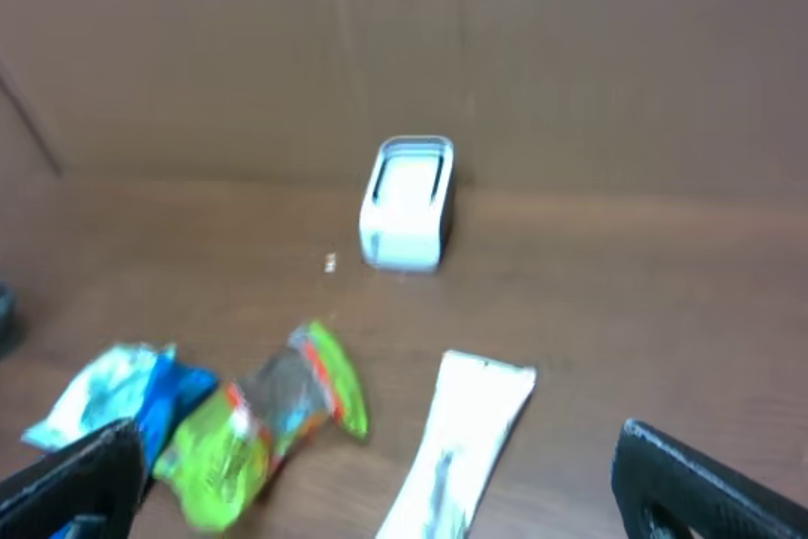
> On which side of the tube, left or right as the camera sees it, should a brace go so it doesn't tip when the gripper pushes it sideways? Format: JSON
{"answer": "right"}
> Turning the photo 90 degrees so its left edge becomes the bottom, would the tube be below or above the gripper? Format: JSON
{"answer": "above"}
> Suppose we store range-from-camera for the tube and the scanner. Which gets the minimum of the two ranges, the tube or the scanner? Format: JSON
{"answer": "the tube"}
